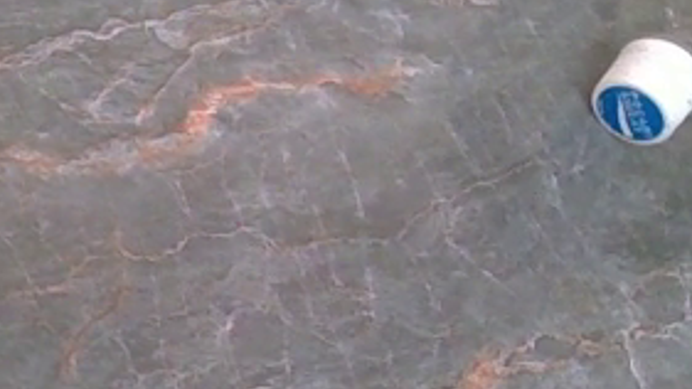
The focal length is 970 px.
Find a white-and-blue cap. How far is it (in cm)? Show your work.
Position in the image: (651, 92)
Opposite edges: (615, 133), (684, 47)
Span in pixels = √((684 - 615)² + (133 - 47)²) = 110 px
Actual span ≈ 3.6 cm
Distance from the camera = focal length × actual span / span in pixels = 970 × 3.6 / 110 = 31.7 cm
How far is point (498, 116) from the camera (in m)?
0.325
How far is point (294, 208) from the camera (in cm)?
28.2
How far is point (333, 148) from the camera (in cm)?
29.5
